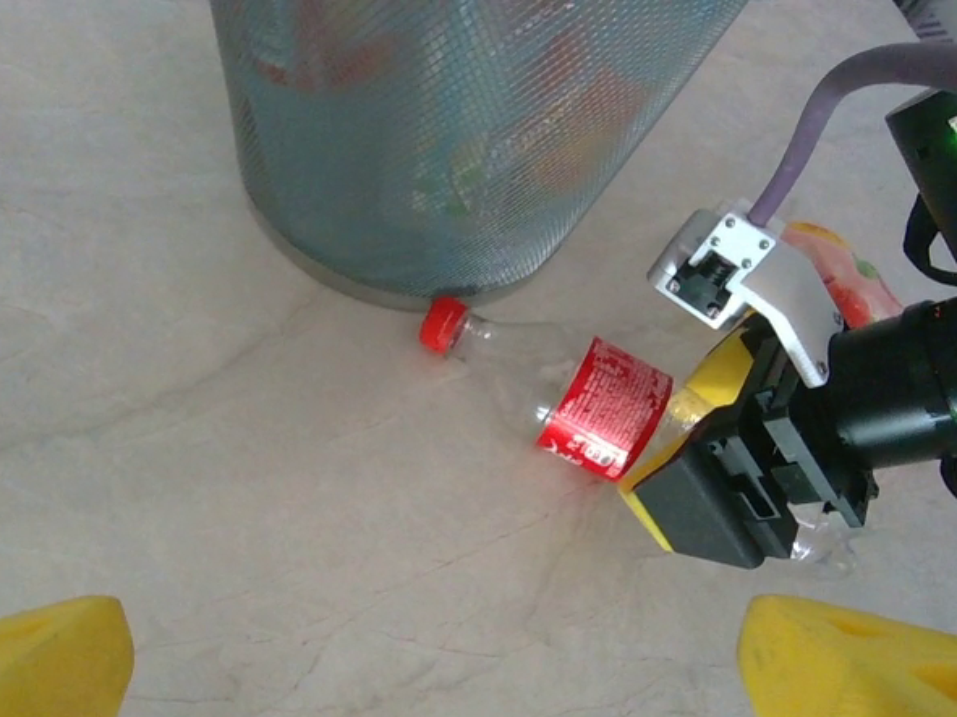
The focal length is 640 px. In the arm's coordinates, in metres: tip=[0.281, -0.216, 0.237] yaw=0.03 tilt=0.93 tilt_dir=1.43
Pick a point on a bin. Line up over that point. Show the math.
Bin: at (455, 144)
Where the gripper would land: (323, 681)
Gap right in the picture ≈ 0.028 m
Gap up in the picture ≈ 0.183 m
Picture right, in the arm's axes = (cos(yaw), sin(yaw)) = (cos(0.03), sin(0.03)) = (1.000, 0.030)
Picture up, in the arm's axes = (-sin(yaw), cos(yaw)) = (-0.030, 1.000)
Move = gap right × picture right + gap up × picture up = 0.028 × (1.000, 0.030) + 0.183 × (-0.030, 1.000) = (0.023, 0.184) m
Goal = tip + move = (0.281, -0.216) + (0.023, 0.184) = (0.304, -0.032) m
Length of the move = √(0.023² + 0.184²) = 0.185 m
Already lined up (within 0.02 m)? 0.185 ≥ 0.02, so no
